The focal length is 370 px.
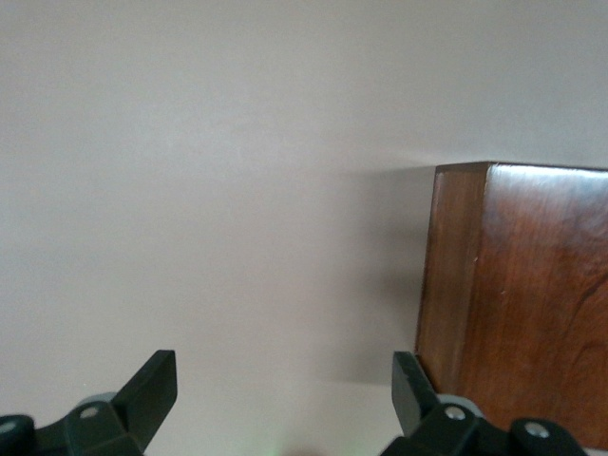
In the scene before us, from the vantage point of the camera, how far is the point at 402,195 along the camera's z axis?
0.634 metres

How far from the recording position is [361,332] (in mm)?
674

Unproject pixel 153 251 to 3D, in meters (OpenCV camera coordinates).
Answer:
(-0.283, 0.035, 0.677)

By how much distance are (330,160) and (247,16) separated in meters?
0.274

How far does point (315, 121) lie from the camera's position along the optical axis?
2.052ft

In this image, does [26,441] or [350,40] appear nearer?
[26,441]

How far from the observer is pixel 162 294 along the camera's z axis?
68.8 centimetres

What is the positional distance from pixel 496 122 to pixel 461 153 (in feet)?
0.246

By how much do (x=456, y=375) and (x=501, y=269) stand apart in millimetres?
146

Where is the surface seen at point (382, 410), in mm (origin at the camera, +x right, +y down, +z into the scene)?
(143, 339, 694)

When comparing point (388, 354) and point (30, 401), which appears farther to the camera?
point (30, 401)

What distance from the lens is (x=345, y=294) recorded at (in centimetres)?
66.6

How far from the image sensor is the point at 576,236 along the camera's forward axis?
0.419 meters

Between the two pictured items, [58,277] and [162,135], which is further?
[58,277]

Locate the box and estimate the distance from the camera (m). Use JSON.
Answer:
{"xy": [532, 304], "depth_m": 0.434}

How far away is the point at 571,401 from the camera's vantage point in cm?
44.8

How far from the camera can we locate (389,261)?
2.139 ft

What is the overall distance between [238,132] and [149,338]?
0.425m
